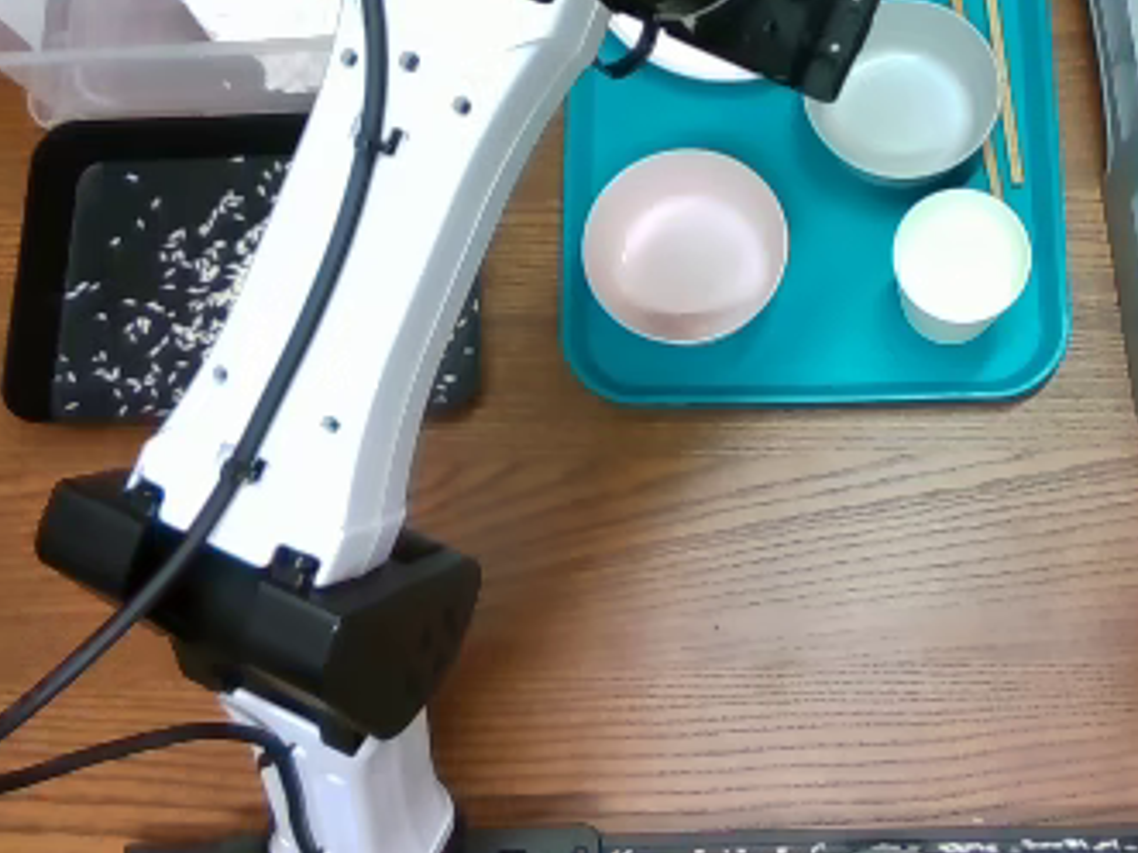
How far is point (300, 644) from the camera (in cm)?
41.0
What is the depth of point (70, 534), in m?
0.421
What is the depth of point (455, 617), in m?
0.503
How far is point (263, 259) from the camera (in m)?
0.421
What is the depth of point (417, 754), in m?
0.618
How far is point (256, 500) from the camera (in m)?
0.416
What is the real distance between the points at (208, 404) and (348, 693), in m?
0.088
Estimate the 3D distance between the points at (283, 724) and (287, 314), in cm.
17.6
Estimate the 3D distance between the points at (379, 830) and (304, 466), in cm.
25.9
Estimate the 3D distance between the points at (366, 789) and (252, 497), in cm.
20.1
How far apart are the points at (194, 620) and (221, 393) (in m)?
0.101
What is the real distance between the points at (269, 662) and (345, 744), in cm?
9.7
